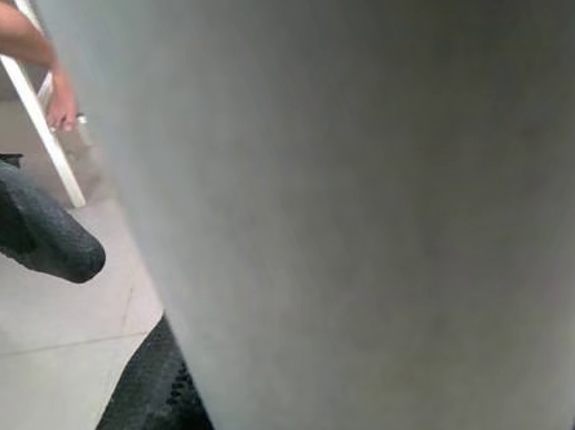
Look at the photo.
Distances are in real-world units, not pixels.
(1) What distance is there between the point at (x=507, y=91) and the point at (x=281, y=202)?
Solution: 2 cm.
(2) Distance of the point at (x=242, y=78) from the lens?
Solution: 4 cm.
(3) What's the z-distance of the point at (x=281, y=202) from the camera?
Solution: 5 cm.
(4) How far does the point at (x=309, y=26) lie from the point of view of this shot?
Solution: 4 cm.
(5) If I'm looking through this camera, how far away is the point at (x=383, y=363)?
Solution: 5 cm.
(6) distance camera the point at (x=231, y=173)
Solution: 5 cm.
